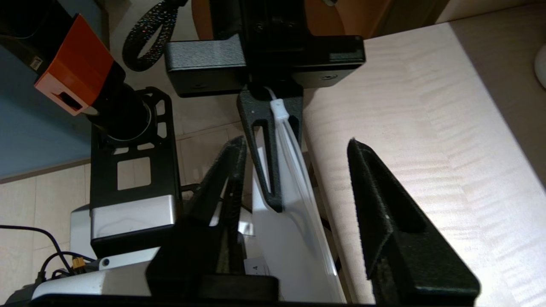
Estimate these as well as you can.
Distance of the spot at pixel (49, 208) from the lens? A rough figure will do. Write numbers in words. One hundred eleven centimetres.
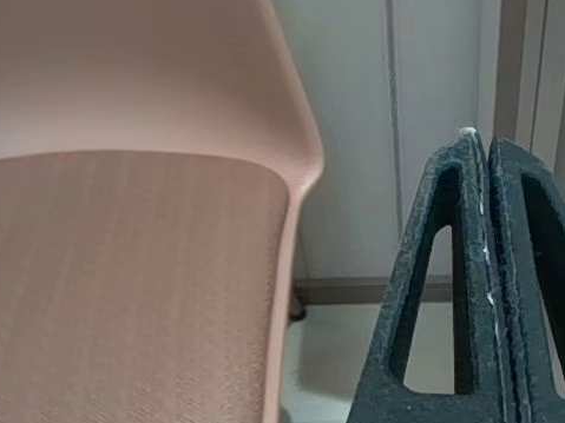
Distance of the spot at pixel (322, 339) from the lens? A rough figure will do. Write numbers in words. One hundred thirteen centimetres.
